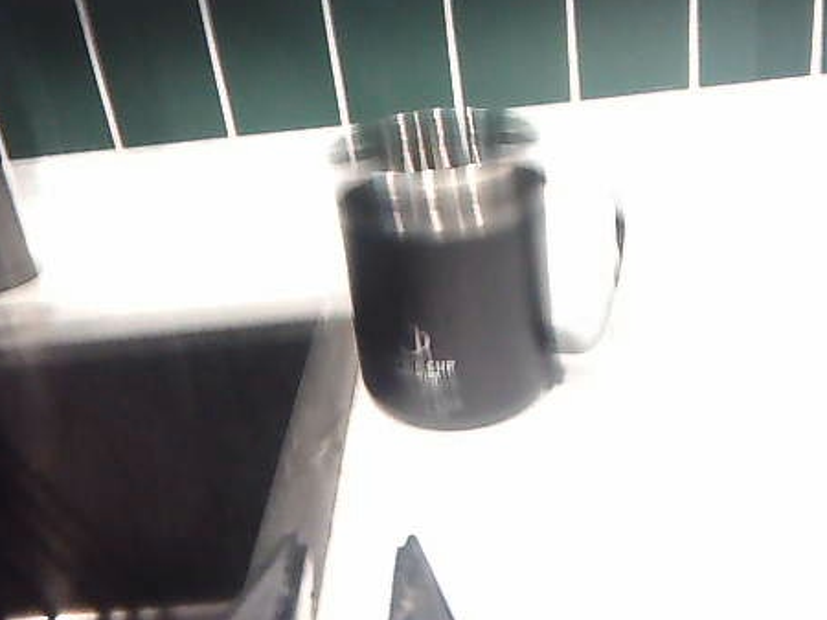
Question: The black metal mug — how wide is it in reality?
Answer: 7.5 centimeters

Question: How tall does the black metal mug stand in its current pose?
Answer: 10.8 centimeters

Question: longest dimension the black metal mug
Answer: 13.0 centimeters

